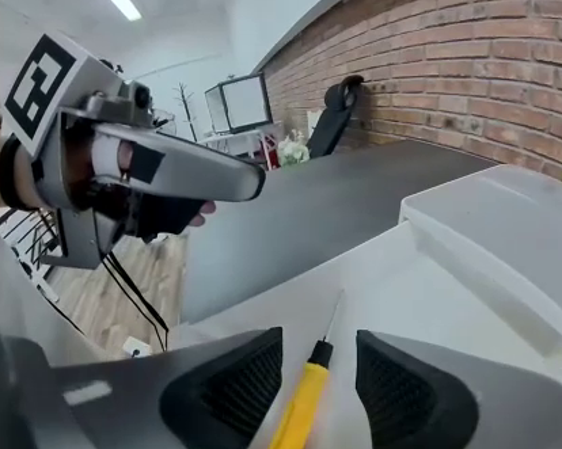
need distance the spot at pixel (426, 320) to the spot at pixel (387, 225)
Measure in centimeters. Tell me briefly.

About 16.9 cm, straight-line.

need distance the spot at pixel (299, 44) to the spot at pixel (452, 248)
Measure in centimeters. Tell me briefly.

About 180.1 cm, straight-line.

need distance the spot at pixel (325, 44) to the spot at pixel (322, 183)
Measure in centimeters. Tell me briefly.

About 113.8 cm, straight-line.

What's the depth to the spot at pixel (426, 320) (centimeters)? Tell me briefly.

Somewhere near 13.1 cm.

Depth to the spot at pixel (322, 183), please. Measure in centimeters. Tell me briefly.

That's 45.6 cm.

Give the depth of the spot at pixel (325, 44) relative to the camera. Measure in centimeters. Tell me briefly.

Its depth is about 99.2 cm.

